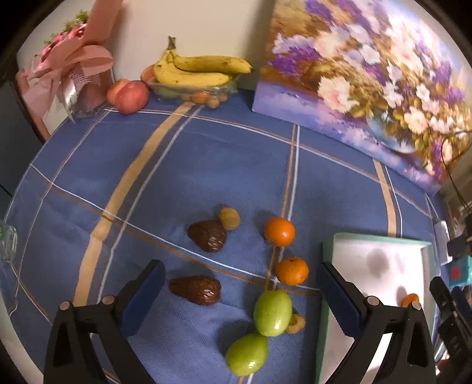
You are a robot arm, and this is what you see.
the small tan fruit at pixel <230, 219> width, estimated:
1 in.
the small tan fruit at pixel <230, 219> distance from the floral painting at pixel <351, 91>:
13 in.
